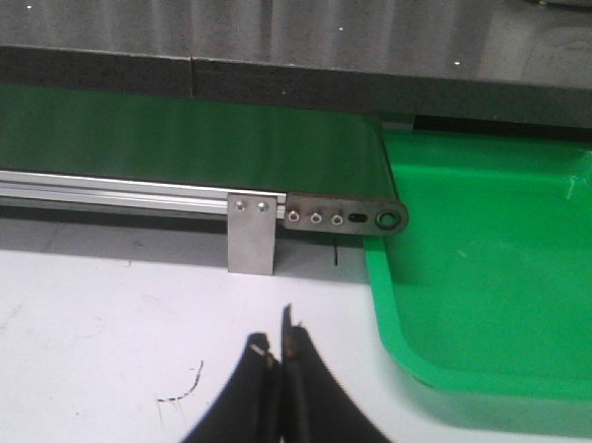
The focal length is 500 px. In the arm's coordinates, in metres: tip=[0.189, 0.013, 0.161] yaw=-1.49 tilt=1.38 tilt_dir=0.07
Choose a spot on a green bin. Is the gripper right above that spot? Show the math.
Green bin: pixel (496, 264)
Where the gripper would land: below the image
Error right in the image: about 0.176 m
Error up in the image: about 0.237 m
Image right, in the arm's axes = (cos(yaw), sin(yaw)) = (cos(-1.49), sin(-1.49)) = (0.081, -0.997)
Image up, in the arm's axes = (-sin(yaw), cos(yaw)) = (0.997, 0.081)
Move = error right * image right + error up * image up = 0.176 * (0.081, -0.997) + 0.237 * (0.997, 0.081) = (0.251, -0.156) m
Goal = tip + move = (0.189, 0.013) + (0.251, -0.156) = (0.440, -0.143) m
Distance to move = sqrt(0.251^2 + (-0.156)^2) = 0.296 m
Lined up (within 0.02 m)? 0.296 >= 0.02, so no
